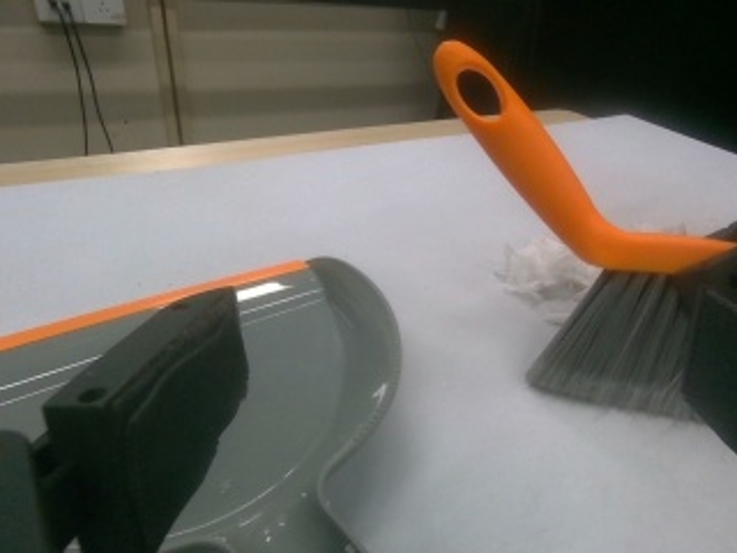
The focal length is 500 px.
Say which is more distant from the camera: the surface at (208,190) or the pan at pixel (272,346).
the surface at (208,190)
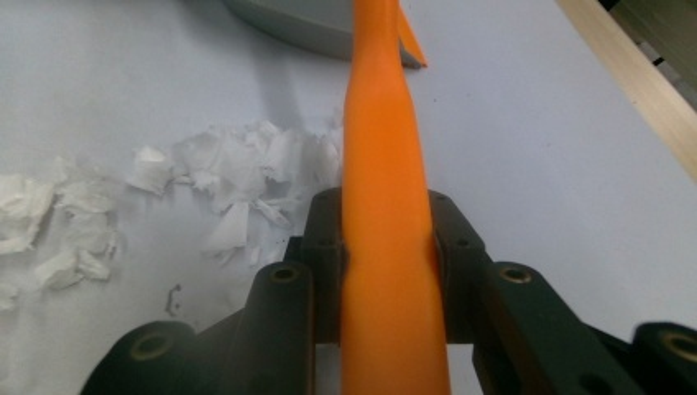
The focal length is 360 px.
Say which is more distant from the camera: the handle at pixel (387,204) or the surface at (104,20).
the surface at (104,20)
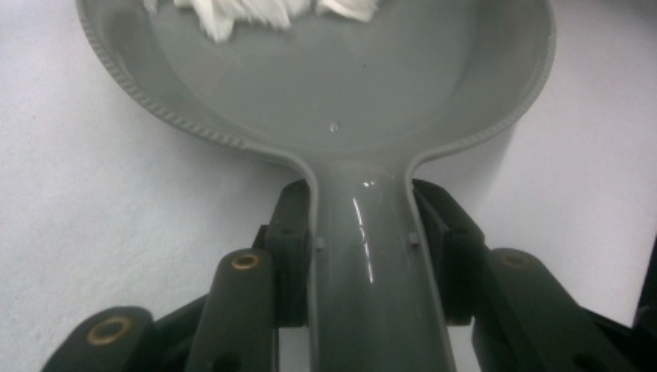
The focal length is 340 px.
Say which is more distant from the camera: the surface at (194,28) or the surface at (123,259).
the surface at (194,28)
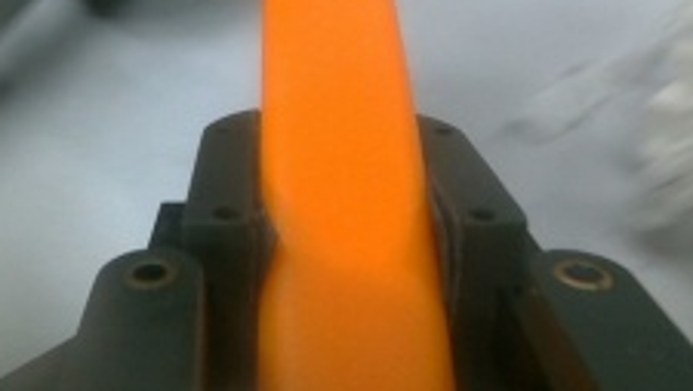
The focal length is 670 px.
Say which is more distant from the camera: the surface at (531,183) or the handle at pixel (343,207).
the surface at (531,183)
